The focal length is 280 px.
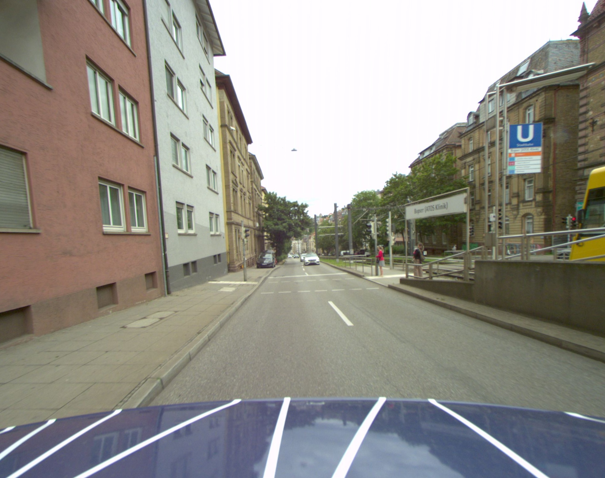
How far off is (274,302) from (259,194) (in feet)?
125

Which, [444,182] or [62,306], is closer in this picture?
[62,306]

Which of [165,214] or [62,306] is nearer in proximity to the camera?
[62,306]

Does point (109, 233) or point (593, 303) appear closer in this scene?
point (593, 303)

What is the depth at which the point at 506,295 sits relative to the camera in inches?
234

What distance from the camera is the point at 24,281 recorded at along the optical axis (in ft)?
14.5

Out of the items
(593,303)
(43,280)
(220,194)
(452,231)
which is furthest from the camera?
(452,231)

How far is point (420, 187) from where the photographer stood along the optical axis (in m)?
39.4

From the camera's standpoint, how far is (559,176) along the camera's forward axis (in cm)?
2778

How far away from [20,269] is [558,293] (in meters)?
8.88

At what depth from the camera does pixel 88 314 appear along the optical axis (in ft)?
19.2

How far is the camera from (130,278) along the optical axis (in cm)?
756

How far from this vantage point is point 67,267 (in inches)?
211

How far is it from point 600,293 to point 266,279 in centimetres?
1554

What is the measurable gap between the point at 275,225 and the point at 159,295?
105 ft

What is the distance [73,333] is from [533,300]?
29.1 feet

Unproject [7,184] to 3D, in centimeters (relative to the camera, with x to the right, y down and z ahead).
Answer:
(-484, -90, 442)

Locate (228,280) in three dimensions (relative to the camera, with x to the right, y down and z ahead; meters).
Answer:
(-4.49, 2.49, 16.48)

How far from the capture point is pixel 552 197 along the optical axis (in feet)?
91.2

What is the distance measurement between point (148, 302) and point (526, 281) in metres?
9.45

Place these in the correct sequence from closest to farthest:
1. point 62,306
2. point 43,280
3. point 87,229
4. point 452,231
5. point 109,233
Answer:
point 43,280 < point 62,306 < point 87,229 < point 109,233 < point 452,231

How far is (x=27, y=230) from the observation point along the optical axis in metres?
4.63

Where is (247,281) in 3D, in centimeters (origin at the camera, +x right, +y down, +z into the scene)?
(-307, 232, 1522)
